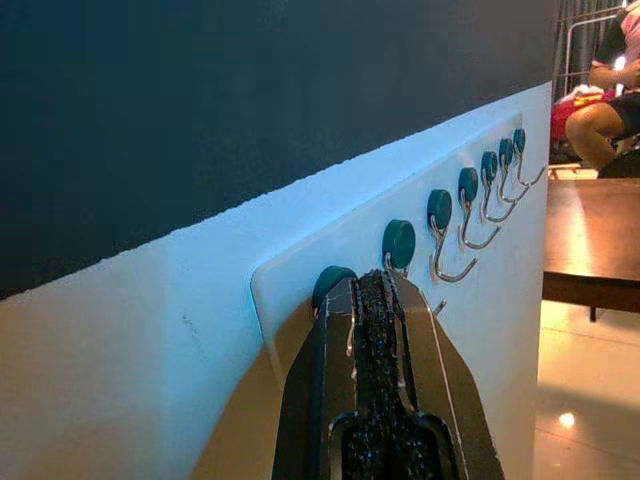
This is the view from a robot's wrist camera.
### If I'm looking through this camera, how far away is the spot at pixel column 300, row 333, in centimetres? Return JSON.
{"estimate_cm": 11.1}

### The spot at pixel column 449, row 285 is it farther from camera than the spot at pixel column 400, row 30? Return JSON.
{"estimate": true}

### Find which of the spot at pixel column 474, row 107 and the spot at pixel column 237, row 195 lies farther from the camera. Return JSON.
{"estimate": "spot at pixel column 474, row 107"}

### does the spot at pixel column 317, row 112 sit further than 7.5 cm away from the lens
Return JSON.
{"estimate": true}

### How far does the camera sit from the spot at pixel column 119, row 336, in centimetres? Return JSON.
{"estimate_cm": 7.4}

